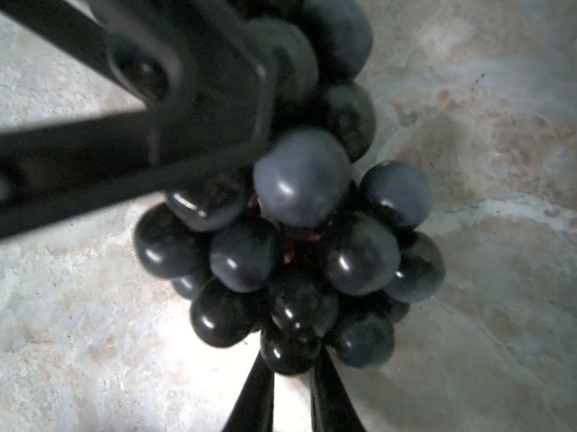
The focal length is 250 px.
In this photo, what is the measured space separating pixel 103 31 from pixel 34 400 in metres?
0.17

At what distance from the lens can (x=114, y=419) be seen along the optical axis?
12.2 cm

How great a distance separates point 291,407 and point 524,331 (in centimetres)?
8.7

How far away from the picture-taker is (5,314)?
13.8 centimetres

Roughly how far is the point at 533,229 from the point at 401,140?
0.05 metres

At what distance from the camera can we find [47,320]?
13.1cm

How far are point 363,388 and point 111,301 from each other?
4.65 inches

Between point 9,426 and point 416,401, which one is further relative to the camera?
point 9,426

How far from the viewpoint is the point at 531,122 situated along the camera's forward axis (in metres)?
0.08

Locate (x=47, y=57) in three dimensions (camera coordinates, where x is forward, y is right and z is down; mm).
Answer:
(132, -125, -78)

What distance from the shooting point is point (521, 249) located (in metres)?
0.08

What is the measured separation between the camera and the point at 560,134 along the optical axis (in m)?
0.08

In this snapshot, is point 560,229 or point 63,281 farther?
point 63,281

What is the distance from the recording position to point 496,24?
86 millimetres

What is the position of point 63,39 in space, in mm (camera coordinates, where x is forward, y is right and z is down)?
(59, -53, -39)

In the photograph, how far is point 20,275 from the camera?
13.6cm

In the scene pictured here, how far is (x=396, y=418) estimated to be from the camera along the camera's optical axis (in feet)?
0.30

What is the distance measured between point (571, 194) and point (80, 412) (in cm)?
22.1

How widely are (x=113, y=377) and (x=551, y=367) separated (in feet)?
0.57

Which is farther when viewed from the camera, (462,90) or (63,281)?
(63,281)

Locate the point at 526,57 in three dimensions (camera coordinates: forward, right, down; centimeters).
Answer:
(8.4, 8.1, -5.1)
